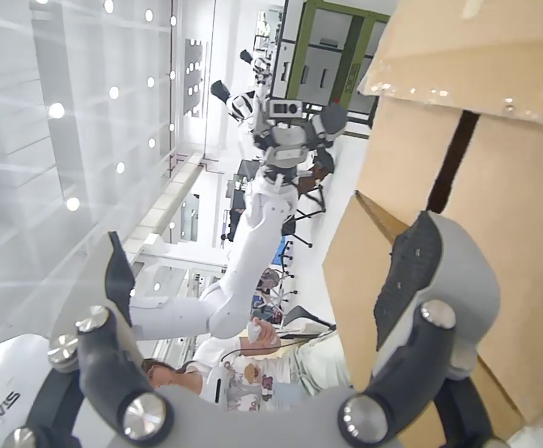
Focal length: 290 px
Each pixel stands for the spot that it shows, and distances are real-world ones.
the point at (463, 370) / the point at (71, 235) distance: 19.7 ft
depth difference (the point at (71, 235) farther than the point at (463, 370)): 15.8 ft
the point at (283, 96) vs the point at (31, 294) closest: the point at (283, 96)
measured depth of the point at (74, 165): 15.4 ft
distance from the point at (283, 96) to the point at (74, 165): 14.5 ft
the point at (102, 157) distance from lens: 17.2 ft
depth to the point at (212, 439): 0.2 ft
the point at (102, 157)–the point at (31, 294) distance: 8.5 ft
